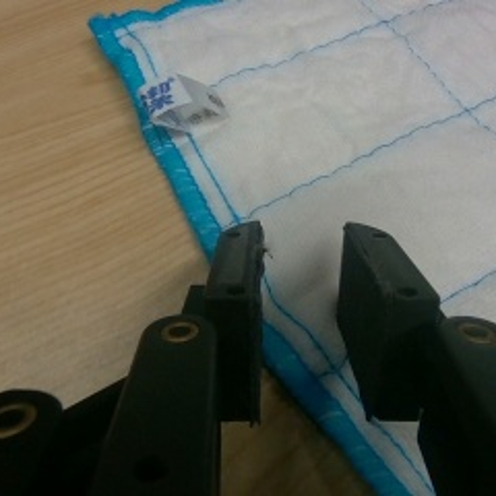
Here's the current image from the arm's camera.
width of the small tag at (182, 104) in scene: 22mm
